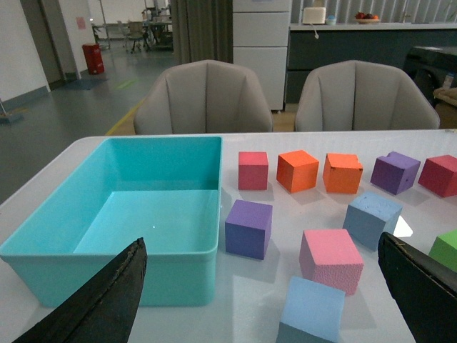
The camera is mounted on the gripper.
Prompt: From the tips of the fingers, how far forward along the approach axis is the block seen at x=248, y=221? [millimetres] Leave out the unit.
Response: 238

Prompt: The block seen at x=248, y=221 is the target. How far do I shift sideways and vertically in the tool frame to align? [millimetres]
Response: right: 19, down: 188

